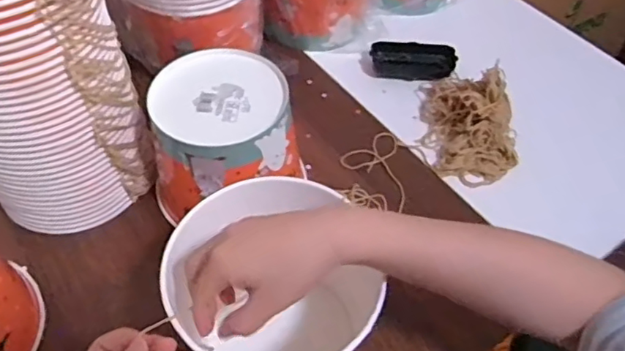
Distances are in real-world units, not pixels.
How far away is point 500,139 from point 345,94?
0.667 ft

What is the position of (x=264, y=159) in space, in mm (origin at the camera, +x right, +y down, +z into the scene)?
(-44, -15, 520)

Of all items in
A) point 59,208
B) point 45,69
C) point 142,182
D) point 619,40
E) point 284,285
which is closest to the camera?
point 284,285

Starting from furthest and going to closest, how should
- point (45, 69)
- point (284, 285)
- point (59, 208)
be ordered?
point (59, 208) → point (45, 69) → point (284, 285)

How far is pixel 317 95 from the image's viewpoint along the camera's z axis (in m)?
0.726

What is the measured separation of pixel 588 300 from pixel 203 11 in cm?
45.3

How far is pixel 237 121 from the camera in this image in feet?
1.706

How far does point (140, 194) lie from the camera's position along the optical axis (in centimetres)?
61.9

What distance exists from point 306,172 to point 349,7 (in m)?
0.241

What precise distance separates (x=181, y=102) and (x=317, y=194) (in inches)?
6.64

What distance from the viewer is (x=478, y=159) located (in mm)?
649

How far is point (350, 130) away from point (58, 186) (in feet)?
1.095

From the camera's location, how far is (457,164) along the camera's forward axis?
64.4 cm

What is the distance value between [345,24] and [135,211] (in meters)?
0.372

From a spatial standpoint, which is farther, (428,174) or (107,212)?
(428,174)

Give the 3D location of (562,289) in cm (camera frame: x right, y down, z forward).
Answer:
(17.0, 7.8, 38.3)

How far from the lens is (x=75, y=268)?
0.565m

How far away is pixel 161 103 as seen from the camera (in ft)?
1.714

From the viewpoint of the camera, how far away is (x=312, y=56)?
774 millimetres

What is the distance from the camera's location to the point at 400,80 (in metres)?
0.755

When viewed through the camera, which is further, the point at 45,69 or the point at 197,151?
the point at 197,151

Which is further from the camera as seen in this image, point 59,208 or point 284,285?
point 59,208

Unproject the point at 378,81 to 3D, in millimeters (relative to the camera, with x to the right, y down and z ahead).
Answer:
(88, -126, 753)
